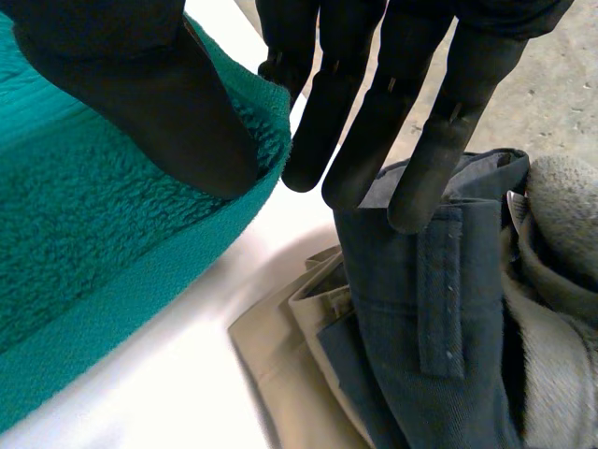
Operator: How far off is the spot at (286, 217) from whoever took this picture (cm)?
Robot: 32.6 cm
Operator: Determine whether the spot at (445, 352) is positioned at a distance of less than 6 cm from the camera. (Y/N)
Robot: N
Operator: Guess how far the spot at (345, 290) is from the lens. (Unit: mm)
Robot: 180 mm
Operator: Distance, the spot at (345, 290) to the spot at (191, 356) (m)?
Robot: 0.084 m
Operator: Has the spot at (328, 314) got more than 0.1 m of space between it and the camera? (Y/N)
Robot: Y
